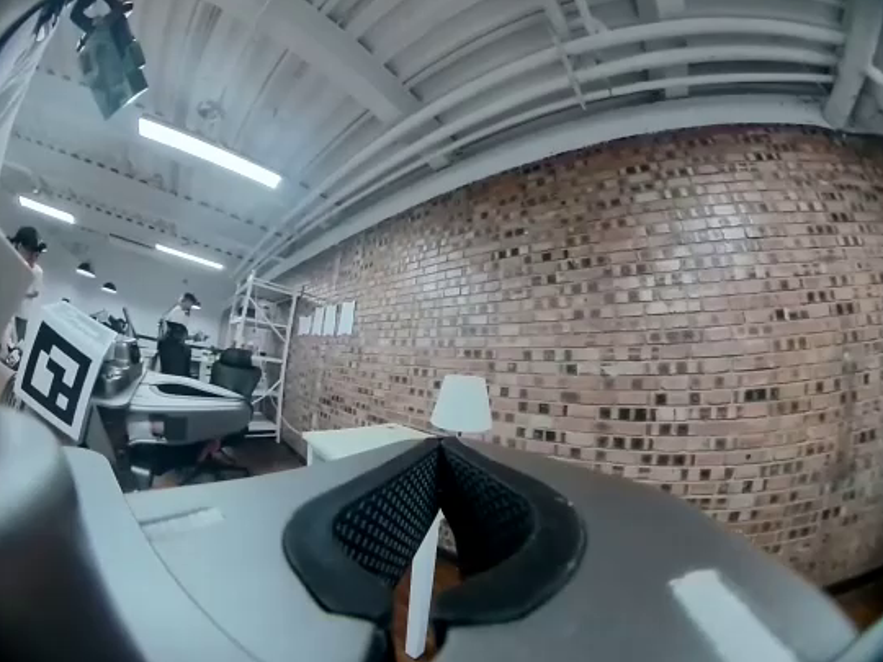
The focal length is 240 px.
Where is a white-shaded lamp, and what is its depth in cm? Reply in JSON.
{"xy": [463, 406], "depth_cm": 75.4}
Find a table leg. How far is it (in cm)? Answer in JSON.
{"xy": [427, 546], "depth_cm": 55.8}
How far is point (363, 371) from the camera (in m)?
1.783
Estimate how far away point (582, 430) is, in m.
0.890
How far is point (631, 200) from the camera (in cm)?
93.1
